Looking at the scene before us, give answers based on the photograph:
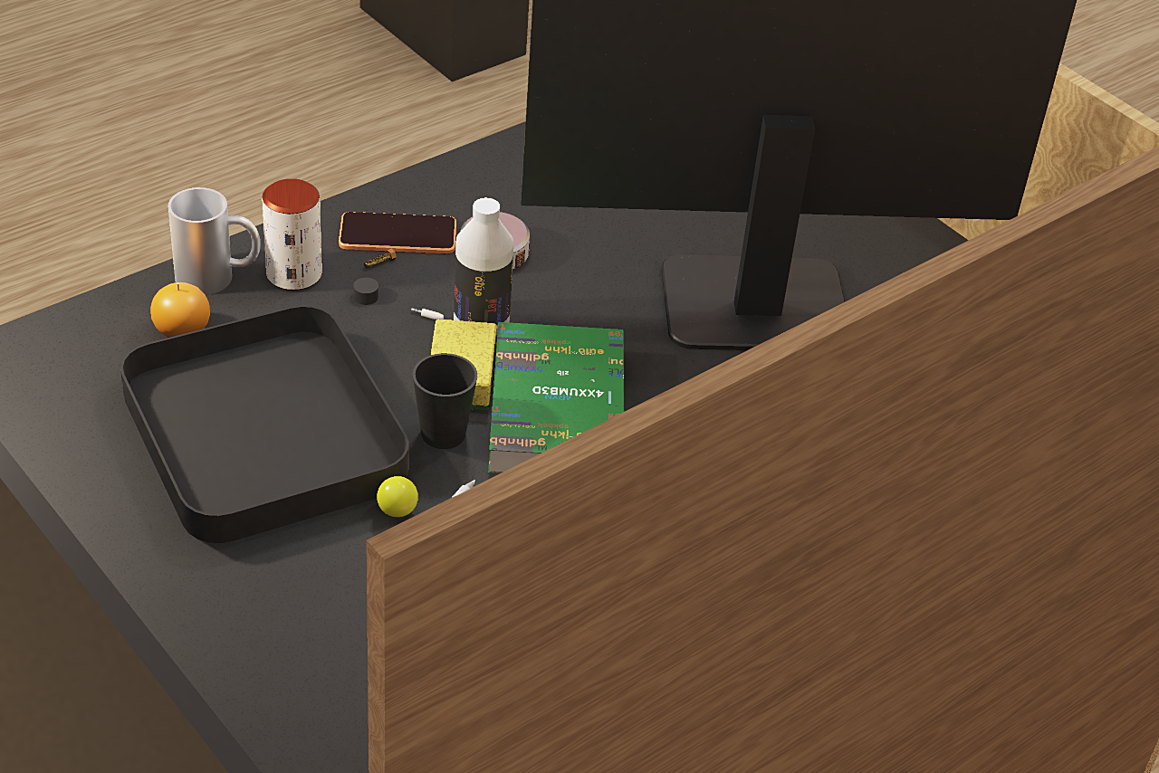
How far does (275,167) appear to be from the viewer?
393.5 centimetres

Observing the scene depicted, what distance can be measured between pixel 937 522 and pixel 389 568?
0.650 meters

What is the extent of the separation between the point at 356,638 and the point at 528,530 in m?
0.678

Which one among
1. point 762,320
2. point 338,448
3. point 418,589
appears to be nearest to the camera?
point 418,589

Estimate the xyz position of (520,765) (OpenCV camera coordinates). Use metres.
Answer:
(-0.045, 0.285, 1.444)

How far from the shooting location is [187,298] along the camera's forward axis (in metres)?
2.173

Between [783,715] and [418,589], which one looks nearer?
[418,589]

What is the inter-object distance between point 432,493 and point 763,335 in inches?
18.39

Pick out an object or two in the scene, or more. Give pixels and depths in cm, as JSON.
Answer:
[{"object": "ball", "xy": [397, 496], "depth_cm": 199.5}, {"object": "monitor", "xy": [784, 128], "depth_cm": 211.5}]

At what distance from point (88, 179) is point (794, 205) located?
82.27 inches

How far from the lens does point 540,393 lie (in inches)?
83.86

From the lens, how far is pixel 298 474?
2056mm

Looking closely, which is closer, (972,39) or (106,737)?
(106,737)

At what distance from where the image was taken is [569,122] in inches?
83.84

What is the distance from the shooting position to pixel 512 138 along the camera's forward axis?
2550 mm

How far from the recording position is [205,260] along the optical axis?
223.6 cm

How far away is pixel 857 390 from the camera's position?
4.735 feet

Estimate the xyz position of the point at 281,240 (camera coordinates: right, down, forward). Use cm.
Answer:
(-34.7, -17.0, 223.3)
